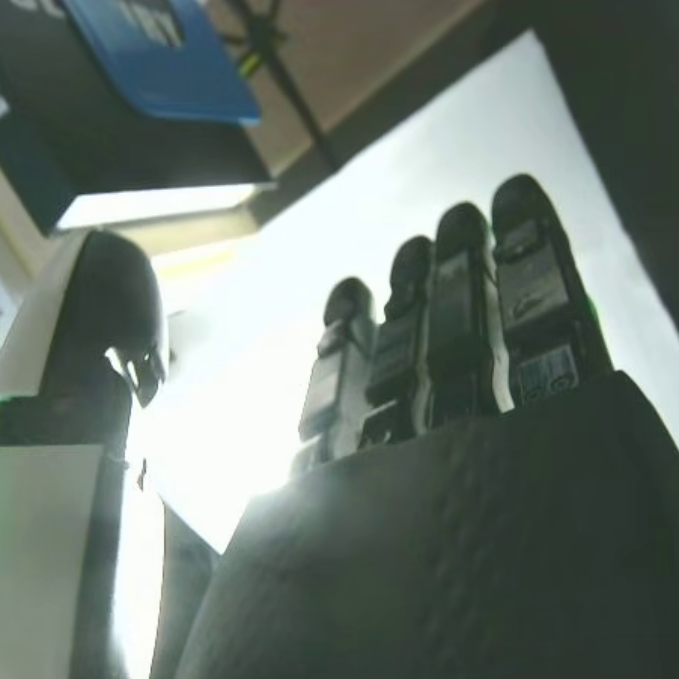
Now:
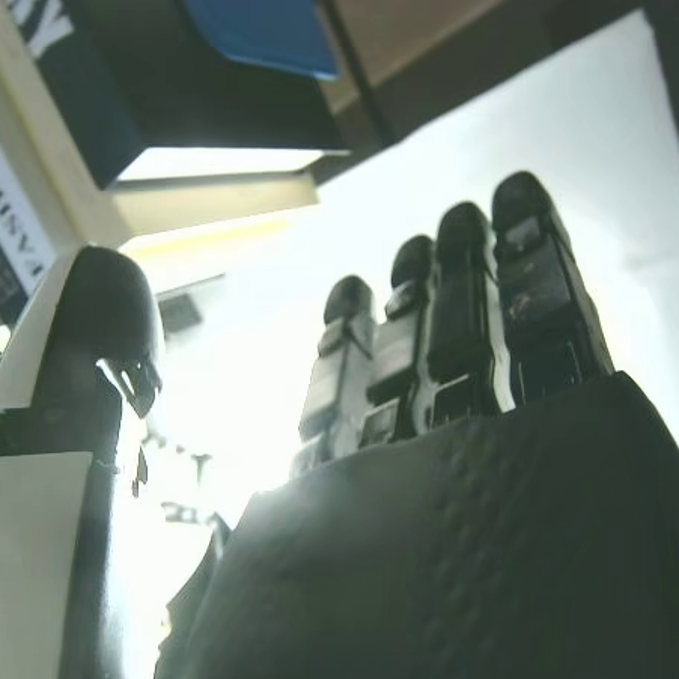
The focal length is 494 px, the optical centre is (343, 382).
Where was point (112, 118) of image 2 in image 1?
[47, 176]
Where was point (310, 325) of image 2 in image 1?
[278, 349]
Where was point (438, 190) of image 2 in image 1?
[377, 210]
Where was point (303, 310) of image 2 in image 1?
[269, 336]
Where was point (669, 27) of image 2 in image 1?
[556, 42]
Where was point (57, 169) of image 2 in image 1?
[9, 225]
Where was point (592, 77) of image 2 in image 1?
[496, 94]
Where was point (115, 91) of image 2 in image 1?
[47, 154]
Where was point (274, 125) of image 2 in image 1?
[200, 168]
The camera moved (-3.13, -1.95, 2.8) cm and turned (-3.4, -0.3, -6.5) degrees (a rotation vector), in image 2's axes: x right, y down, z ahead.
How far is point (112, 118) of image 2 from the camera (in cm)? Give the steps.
In image 1: (47, 176)
Lens distortion: small
Without the rotation = (47, 176) rotated by (3.4, 0.3, 6.5) degrees = (69, 108)
Parallax in x = 69 - 112 = -43 px
Pixels from centre = 69 - 343 = -274 px
Depth = (focal length * move right - pixels from centre * move ahead) / parallax = (494 * (-3.13) - (-274) * 2.8) / (-43) = (-1546.22 - (-767.2)) / (-43) = -779.02 / (-43) = 18.1 cm
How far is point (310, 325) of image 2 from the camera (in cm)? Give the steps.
In image 1: (278, 349)
Lens distortion: small
Without the rotation = (278, 349) rotated by (3.4, 0.3, 6.5) degrees = (286, 312)
Parallax in x = 286 - 310 = -24 px
Pixels from centre = 286 - 343 = -57 px
Depth = (focal length * move right - pixels from centre * move ahead) / parallax = (494 * (-3.13) - (-57) * 2.8) / (-24) = (-1546.22 - (-159.6)) / (-24) = -1386.62 / (-24) = 57.8 cm
